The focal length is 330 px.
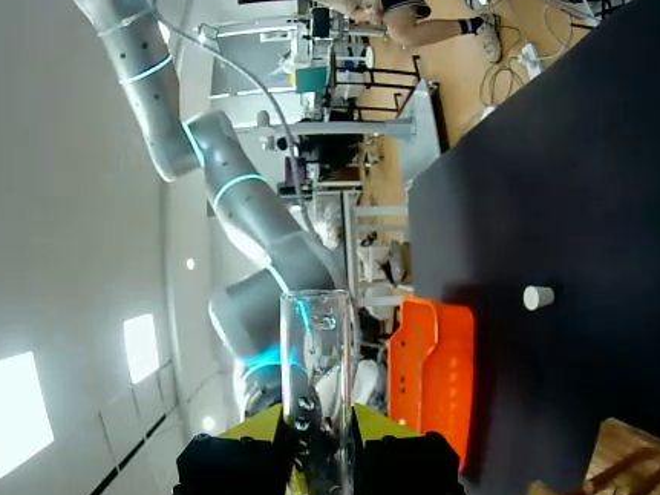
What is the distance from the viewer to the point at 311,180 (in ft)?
16.500

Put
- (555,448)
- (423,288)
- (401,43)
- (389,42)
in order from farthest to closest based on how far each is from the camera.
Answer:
(389,42), (401,43), (423,288), (555,448)

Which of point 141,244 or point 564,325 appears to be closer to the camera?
point 564,325

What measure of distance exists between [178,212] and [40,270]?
2.523 metres

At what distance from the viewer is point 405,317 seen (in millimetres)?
526

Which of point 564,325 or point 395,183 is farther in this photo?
point 395,183

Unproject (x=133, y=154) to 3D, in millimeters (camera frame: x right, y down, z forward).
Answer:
(-1989, -1026, 2827)

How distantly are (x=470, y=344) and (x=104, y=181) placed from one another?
294.5cm

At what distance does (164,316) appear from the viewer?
11.142 ft

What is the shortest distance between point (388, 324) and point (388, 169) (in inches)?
66.95

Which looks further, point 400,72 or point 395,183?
point 395,183

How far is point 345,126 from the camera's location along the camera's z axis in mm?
2336

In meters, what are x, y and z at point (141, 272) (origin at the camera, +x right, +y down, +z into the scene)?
(-1.935, 0.209, 2.950)

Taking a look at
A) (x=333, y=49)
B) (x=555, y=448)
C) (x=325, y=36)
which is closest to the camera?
(x=555, y=448)

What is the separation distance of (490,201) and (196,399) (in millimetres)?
4411

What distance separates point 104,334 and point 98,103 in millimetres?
1994

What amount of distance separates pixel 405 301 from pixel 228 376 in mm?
5185

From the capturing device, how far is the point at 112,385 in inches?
81.40

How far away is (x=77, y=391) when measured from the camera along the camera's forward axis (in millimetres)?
1597

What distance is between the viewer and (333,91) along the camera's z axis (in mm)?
2286

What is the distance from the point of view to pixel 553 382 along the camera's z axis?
240 mm

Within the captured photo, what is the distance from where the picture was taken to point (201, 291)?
4.591 metres

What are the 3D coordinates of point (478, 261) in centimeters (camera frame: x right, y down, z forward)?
(19.9, 1.4, 40.4)
